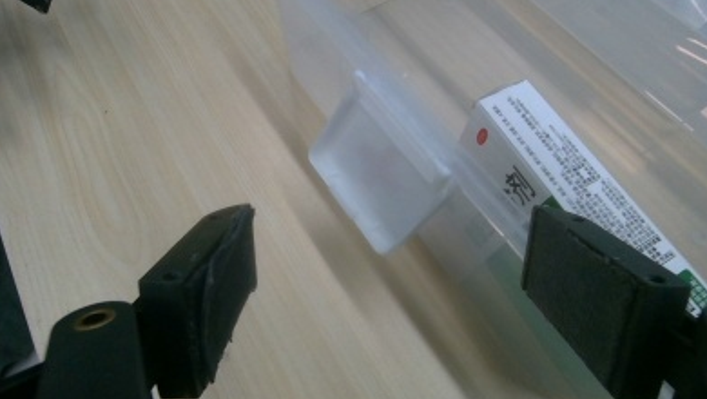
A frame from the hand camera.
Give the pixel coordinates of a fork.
I don't see any fork in this image.
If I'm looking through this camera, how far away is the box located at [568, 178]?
15.4 centimeters.
